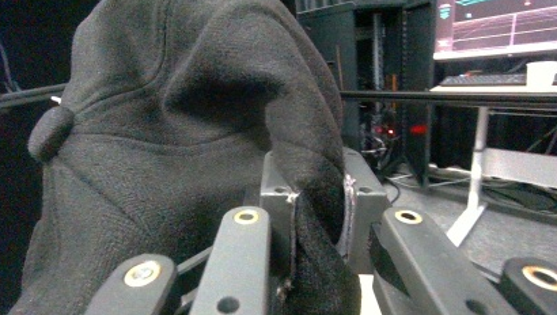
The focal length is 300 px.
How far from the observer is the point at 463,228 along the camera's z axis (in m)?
1.473

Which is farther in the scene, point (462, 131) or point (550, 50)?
point (462, 131)

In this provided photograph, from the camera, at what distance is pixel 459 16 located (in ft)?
4.177

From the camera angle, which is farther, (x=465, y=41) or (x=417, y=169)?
(x=417, y=169)

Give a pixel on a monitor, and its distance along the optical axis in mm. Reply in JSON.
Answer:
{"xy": [510, 23], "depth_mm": 1167}

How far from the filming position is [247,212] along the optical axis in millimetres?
77

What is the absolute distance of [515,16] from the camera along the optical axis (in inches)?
45.25

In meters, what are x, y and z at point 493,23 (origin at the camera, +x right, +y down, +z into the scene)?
(0.887, -0.552, 1.203)

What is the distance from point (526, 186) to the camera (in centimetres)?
175.2

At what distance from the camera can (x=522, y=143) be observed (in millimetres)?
1523

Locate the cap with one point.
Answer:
(163,132)

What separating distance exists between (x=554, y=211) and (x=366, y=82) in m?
1.265

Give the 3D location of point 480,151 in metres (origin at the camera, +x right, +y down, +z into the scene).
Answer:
(0.994, -0.030, 1.439)

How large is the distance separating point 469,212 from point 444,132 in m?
0.595

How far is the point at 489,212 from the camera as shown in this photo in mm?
1603

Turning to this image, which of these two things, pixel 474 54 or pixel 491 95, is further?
pixel 474 54

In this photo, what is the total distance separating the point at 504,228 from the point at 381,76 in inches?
44.80

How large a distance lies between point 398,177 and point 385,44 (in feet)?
3.006

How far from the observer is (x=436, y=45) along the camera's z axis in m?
1.367
